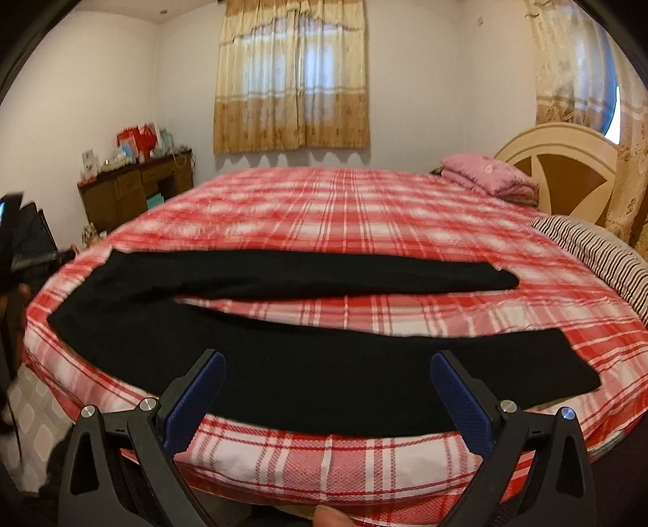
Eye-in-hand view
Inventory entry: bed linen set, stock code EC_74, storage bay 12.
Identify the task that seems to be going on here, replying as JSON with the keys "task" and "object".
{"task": "folding or laying out clothing", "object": "black trousers"}
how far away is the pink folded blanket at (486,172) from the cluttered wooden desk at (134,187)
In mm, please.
2325
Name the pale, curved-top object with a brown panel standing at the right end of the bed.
It is the headboard of the bed.
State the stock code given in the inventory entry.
The stock code is EC_74.
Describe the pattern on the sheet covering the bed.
The sheet has a red and white plaid pattern.
